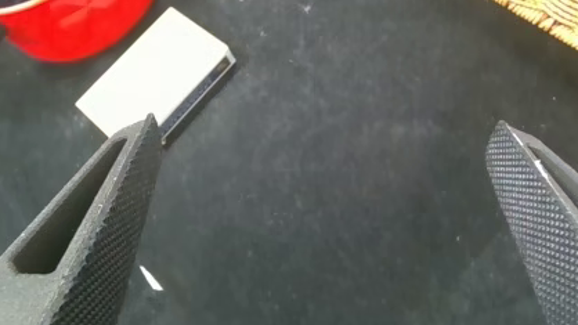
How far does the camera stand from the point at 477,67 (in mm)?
272

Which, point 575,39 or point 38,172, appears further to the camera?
point 38,172

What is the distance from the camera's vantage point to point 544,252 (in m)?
0.09

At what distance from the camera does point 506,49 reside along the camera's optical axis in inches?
10.69

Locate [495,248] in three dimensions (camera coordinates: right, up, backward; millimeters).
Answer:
(109, -45, -237)

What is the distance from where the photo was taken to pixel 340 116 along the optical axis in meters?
0.28

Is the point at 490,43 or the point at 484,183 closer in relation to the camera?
the point at 484,183

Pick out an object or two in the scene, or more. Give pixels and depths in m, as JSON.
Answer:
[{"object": "box", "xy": [156, 72], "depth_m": 0.302}]

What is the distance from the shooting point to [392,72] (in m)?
0.28

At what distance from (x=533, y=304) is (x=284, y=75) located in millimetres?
195

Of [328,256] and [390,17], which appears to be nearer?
[328,256]

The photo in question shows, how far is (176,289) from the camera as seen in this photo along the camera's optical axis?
0.27 m

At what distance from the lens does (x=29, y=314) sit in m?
0.07

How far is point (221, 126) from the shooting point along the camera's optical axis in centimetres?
29.6

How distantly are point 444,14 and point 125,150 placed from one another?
9.71 inches

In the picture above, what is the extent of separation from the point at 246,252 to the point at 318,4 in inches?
6.90

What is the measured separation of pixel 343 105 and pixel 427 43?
0.221 ft

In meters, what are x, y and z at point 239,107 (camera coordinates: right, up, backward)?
(-0.033, 0.037, -0.298)
